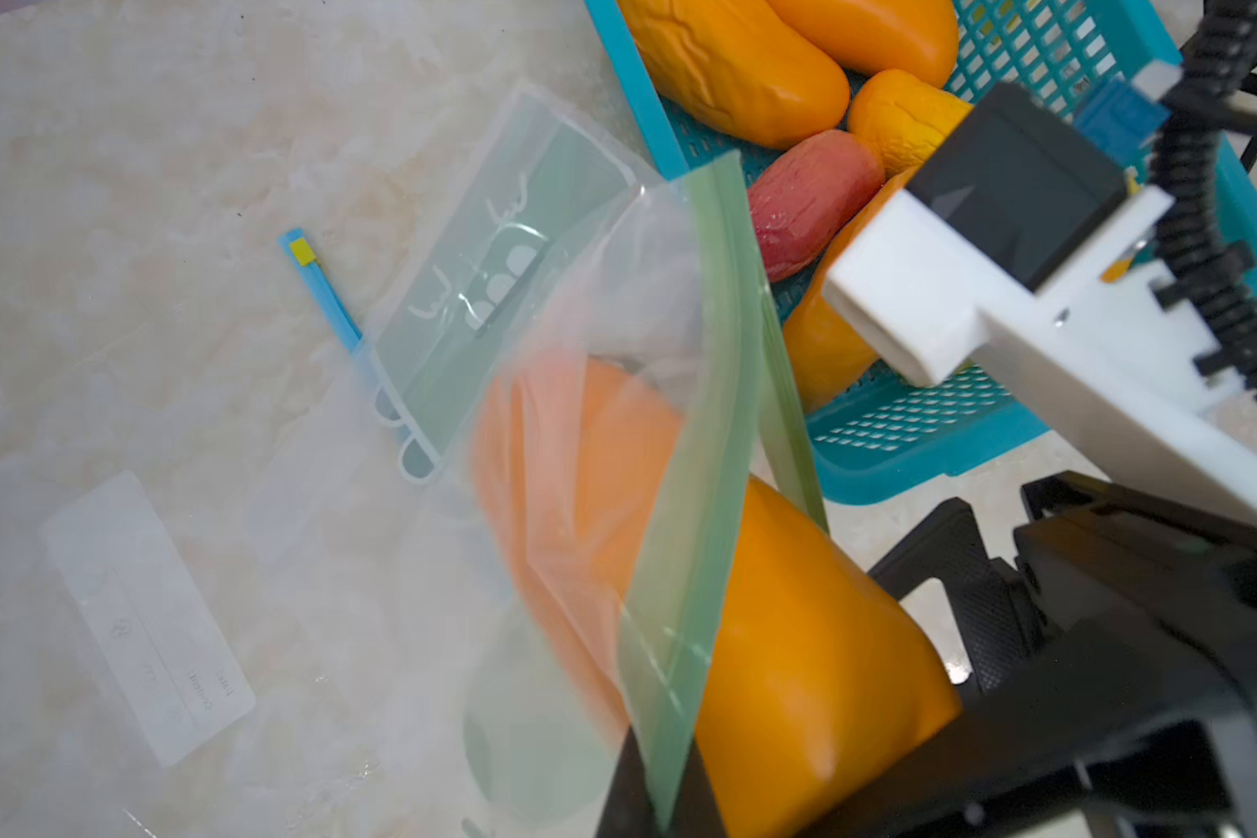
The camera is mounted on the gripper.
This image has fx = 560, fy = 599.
- What's the biggest dimension of the white label at (x=177, y=673)? Round it.
- My estimate is 14cm.
- Depth reading at the blue basket at (x=1061, y=23)? Round it.
- I'd estimate 30cm.
- depth from camera for the white label at (x=177, y=673)
Round it.
- Estimated at 29cm.
